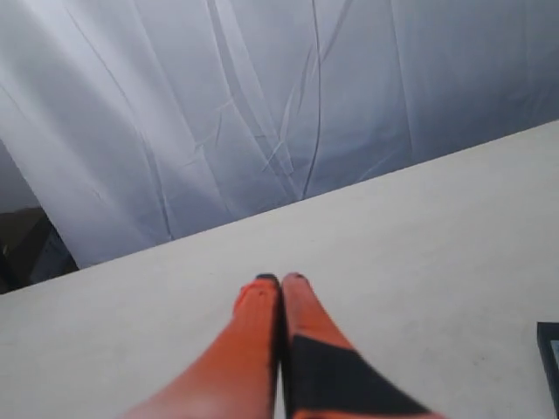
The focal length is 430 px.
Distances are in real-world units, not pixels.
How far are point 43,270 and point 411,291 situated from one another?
0.770 m

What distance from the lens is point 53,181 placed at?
76.6cm

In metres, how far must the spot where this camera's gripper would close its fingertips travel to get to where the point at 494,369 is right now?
0.359

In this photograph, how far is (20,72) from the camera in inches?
27.11

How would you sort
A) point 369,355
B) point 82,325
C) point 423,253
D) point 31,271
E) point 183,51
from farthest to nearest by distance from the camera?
point 31,271 > point 183,51 > point 82,325 > point 423,253 > point 369,355

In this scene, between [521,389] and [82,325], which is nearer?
[521,389]

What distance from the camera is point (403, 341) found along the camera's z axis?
1.452 ft

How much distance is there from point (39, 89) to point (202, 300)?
442 millimetres

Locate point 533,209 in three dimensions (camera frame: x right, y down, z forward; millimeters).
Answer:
(338, 26, 576)

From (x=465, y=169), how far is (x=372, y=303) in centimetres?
32.9

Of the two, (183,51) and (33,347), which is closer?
(33,347)

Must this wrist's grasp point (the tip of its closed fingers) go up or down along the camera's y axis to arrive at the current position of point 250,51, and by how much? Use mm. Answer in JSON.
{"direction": "up", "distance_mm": 276}

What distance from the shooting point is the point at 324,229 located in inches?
25.72

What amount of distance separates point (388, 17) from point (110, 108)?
51.4 centimetres

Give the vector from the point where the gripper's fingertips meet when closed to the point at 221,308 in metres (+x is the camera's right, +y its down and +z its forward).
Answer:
(-0.075, 0.120, 0.434)

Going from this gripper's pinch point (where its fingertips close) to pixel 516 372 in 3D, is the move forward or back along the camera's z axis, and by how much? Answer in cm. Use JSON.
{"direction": "forward", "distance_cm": 26.5}

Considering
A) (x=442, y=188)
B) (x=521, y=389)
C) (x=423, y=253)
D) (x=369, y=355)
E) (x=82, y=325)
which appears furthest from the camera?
(x=442, y=188)

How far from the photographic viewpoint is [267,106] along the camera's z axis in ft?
2.638

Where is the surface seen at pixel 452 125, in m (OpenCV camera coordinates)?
(0.352, -0.132, 0.878)

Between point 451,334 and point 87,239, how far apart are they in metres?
0.661

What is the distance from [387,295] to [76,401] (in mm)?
367

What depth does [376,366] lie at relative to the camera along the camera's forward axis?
425 mm

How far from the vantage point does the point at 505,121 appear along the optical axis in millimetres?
893

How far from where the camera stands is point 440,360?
415 millimetres

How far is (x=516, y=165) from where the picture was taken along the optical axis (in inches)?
26.76

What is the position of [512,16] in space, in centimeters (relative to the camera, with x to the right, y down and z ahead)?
(43.5, -32.4, 80.8)

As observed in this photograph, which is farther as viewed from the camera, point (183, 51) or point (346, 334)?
point (183, 51)
